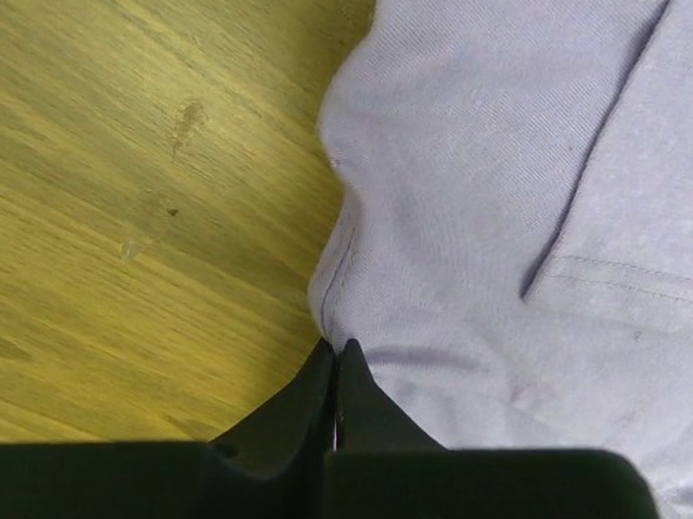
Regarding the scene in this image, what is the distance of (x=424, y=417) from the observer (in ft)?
0.613

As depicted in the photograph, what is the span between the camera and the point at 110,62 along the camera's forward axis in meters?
0.134

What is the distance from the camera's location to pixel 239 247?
15.8 cm

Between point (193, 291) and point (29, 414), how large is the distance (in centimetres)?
8.5

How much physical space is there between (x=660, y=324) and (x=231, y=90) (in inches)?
5.78

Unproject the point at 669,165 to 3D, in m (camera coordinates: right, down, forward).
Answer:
(0.087, -0.025, 0.143)

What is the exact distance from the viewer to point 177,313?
0.555 ft

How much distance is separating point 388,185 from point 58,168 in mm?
90

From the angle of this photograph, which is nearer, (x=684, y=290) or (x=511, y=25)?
(x=511, y=25)

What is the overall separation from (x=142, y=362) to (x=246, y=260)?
0.181 ft

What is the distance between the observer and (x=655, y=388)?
18.0cm

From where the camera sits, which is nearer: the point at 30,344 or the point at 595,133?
the point at 595,133

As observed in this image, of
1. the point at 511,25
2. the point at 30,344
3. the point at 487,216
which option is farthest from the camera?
the point at 30,344

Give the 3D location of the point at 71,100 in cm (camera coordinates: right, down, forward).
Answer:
(-6.9, -4.0, 13.8)

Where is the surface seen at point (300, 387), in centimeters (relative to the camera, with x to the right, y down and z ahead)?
(-0.9, 2.5, 10.5)

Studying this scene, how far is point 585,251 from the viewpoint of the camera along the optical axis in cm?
15.5

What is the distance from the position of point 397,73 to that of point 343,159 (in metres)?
0.025

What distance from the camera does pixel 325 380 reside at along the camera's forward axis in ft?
0.364

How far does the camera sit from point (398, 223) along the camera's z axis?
5.99 inches

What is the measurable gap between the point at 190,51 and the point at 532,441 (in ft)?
0.563

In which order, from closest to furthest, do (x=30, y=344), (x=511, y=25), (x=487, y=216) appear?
(x=511, y=25)
(x=487, y=216)
(x=30, y=344)

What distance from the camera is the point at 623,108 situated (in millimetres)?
136

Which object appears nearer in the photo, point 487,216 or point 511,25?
point 511,25
